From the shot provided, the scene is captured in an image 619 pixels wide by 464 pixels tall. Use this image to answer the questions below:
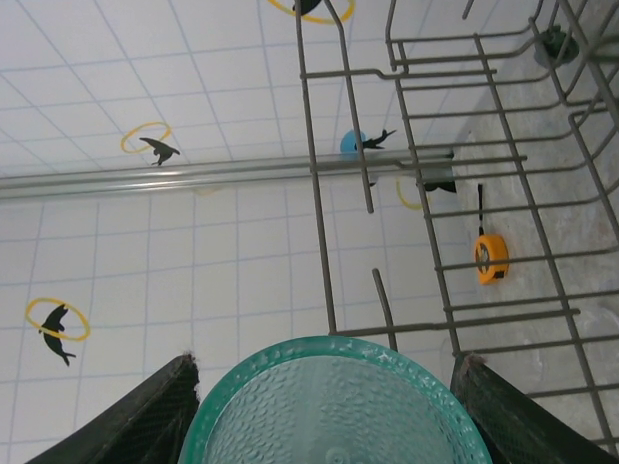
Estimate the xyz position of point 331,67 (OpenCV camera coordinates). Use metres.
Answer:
(0.028, -0.205, 0.487)

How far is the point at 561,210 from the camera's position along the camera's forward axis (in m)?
0.376

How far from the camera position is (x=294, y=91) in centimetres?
52.5

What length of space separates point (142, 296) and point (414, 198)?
49.2cm

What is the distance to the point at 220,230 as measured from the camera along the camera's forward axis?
67.8 cm

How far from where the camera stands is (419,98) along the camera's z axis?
554 millimetres

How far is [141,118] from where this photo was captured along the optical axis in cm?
55.6

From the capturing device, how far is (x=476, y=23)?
0.433 m

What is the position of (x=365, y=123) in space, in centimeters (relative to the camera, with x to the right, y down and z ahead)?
(8.7, -16.7, 60.4)

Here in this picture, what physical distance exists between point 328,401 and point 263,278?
1.894 feet

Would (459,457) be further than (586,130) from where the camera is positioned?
No

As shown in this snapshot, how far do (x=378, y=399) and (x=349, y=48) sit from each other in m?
0.453

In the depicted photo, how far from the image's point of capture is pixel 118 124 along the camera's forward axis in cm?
56.4

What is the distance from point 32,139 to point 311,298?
19.08 inches

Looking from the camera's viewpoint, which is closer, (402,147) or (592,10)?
(592,10)

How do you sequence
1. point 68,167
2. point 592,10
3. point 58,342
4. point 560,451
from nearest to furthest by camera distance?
point 560,451 < point 592,10 < point 58,342 < point 68,167

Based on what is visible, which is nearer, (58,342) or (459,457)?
(459,457)

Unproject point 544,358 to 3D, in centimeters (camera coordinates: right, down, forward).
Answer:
(25.9, 13.9, 42.2)

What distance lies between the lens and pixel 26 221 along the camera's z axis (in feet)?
2.231

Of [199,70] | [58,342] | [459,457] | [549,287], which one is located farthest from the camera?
[58,342]

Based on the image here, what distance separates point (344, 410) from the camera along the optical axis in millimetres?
81

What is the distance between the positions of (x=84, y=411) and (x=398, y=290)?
20.52 inches

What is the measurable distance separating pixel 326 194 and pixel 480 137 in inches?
10.59
